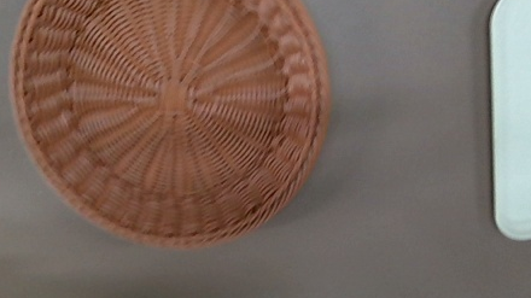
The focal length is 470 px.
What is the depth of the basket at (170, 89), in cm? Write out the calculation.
True size ≈ 28.7 cm
Edges: (31, 155), (307, 17)
Size in the image = √((307 - 31)² + (155 - 17)²) = 309 px
Distance = focal length · true size / size in the image = 470 · 28.7 / 309 = 43.7 cm
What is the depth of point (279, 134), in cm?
47.1
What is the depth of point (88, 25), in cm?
44.6
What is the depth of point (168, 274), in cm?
55.2
